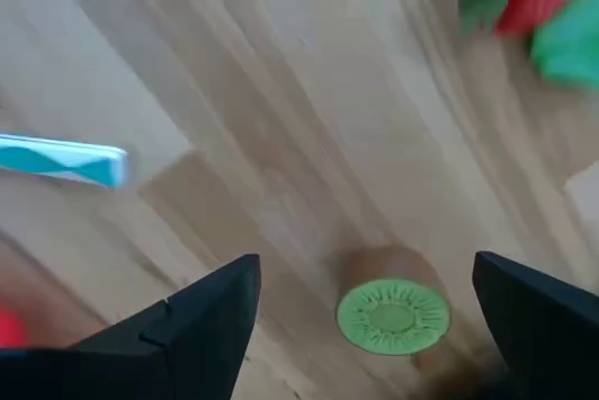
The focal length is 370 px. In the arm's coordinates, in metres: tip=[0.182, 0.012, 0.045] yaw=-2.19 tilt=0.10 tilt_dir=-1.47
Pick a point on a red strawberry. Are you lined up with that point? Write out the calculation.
Red strawberry: pixel (528, 18)
Spot straight below the gripper: (351, 202)
Offset right in the image ≈ 0.061 m
Offset up in the image ≈ 0.076 m
Image right, in the arm's axes = (cos(yaw), sin(yaw)) = (cos(-2.19), sin(-2.19)) = (-0.580, -0.814)
Image up, in the arm's axes = (-sin(yaw), cos(yaw)) = (0.814, -0.580)
Move = offset right × image right + offset up × image up = 0.061 × (-0.580, -0.814) + 0.076 × (0.814, -0.580) = (0.026, -0.094) m
Target = tip + move = (0.182, 0.012) + (0.026, -0.094) = (0.208, -0.082) m
Distance to move = √(0.026² + (-0.094)²) = 0.098 m
Lined up (within 0.02 m)? 0.098 ≥ 0.02, so no
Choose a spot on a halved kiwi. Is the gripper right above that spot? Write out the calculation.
Halved kiwi: pixel (393, 313)
Spot straight below the gripper: (351, 202)
Offset right in the image ≈ 0.016 m
Offset up in the image ≈ -0.039 m
Image right, in the arm's axes = (cos(yaw), sin(yaw)) = (cos(-2.19), sin(-2.19)) = (-0.580, -0.814)
Image up, in the arm's axes = (-sin(yaw), cos(yaw)) = (0.814, -0.580)
Move = offset right × image right + offset up × image up = 0.016 × (-0.580, -0.814) + (-0.039) × (0.814, -0.580) = (-0.041, 0.010) m
Target = tip + move = (0.182, 0.012) + (-0.041, 0.010) = (0.141, 0.022) m
Distance to move = √((-0.041)² + 0.010²) = 0.042 m
Lined up (within 0.02 m)? 0.042 ≥ 0.02, so no
